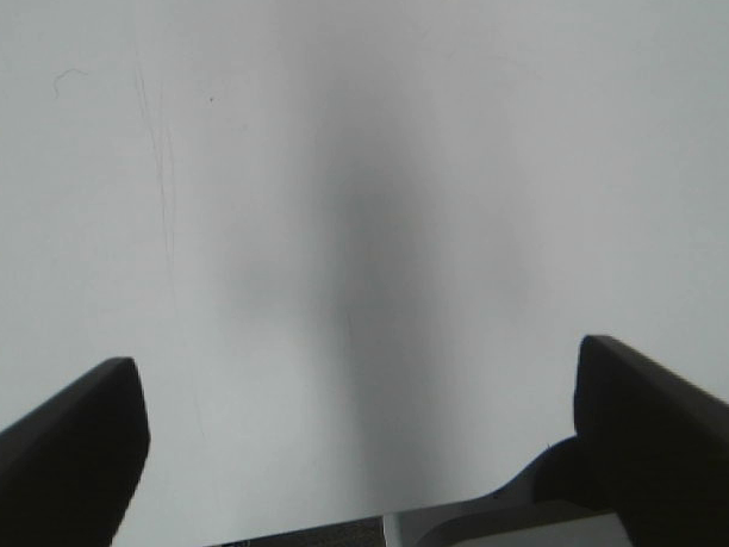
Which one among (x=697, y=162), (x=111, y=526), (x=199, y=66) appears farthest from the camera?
(x=697, y=162)

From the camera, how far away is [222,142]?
285 millimetres

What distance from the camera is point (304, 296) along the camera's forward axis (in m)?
0.293

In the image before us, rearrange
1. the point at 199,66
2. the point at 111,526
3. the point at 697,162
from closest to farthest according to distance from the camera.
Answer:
1. the point at 111,526
2. the point at 199,66
3. the point at 697,162

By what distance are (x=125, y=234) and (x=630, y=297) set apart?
0.255 meters

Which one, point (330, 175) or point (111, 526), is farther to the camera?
point (330, 175)

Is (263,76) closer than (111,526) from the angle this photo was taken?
No

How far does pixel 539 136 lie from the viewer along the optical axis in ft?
0.972

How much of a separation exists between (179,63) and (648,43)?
23.5 cm

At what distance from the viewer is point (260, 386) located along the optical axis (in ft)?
0.964

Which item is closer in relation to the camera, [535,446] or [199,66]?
[199,66]

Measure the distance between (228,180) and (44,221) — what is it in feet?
0.289

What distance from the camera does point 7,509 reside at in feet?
0.255

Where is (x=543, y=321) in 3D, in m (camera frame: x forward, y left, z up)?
(0.303, -0.091, -0.024)

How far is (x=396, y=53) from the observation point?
0.288m

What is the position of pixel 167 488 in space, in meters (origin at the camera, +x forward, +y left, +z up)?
(0.293, 0.096, -0.104)

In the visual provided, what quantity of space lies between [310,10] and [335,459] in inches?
8.75

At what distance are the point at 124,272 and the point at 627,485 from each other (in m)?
0.245

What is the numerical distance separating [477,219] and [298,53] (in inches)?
4.78

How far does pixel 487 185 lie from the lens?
0.296 meters

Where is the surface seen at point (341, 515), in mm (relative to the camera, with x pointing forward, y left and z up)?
(301, 12, -120)

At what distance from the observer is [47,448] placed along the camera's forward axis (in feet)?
0.287

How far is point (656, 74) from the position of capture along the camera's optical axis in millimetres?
298
